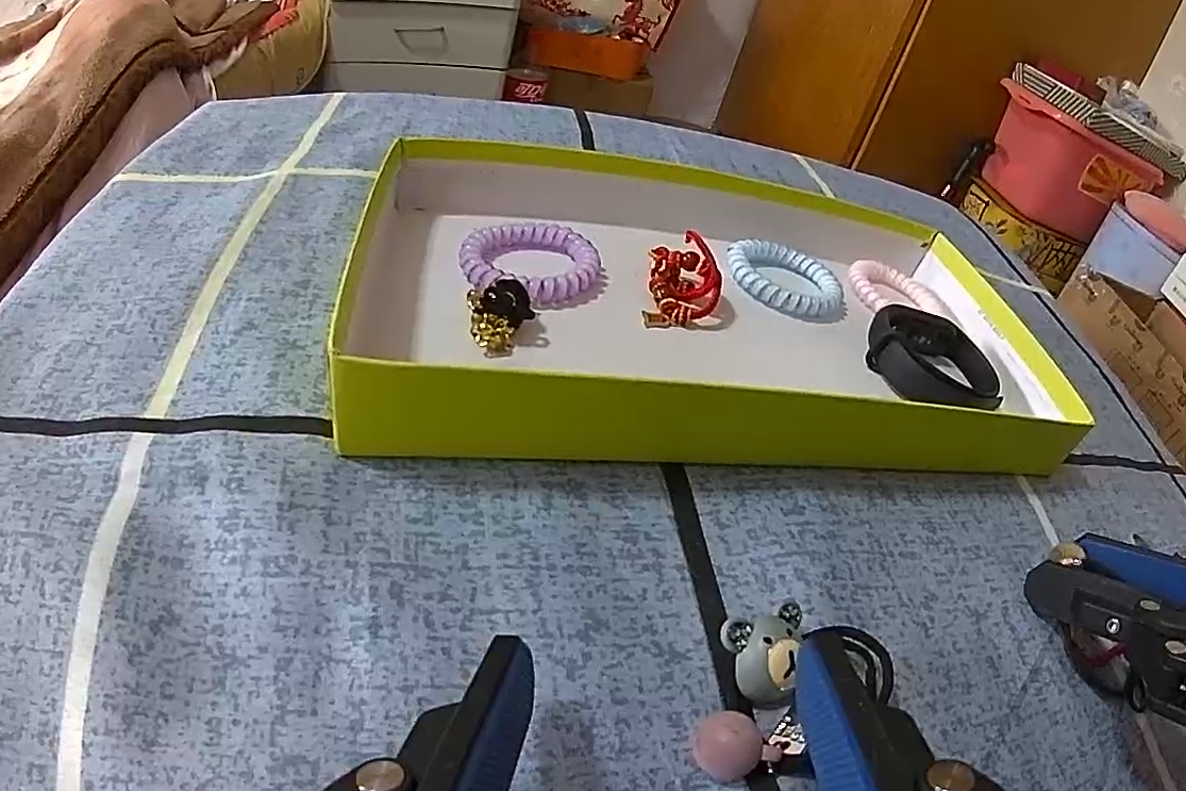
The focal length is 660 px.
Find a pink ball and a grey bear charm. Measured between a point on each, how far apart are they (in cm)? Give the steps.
Pink ball: pixel (727, 741), depth ≈ 12.9 cm
Grey bear charm: pixel (763, 644), depth ≈ 14.3 cm
Difference in the image plane ≈ 2.0 cm
Depth difference = 14.3 - 12.9 = 1.4 cm
Total distance = √(difference in the image plane² + depth difference²) = √(2.0² + 1.4²) = 2.4 cm
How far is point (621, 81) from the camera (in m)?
1.371
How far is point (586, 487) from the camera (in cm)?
17.6
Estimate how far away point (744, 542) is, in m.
0.178
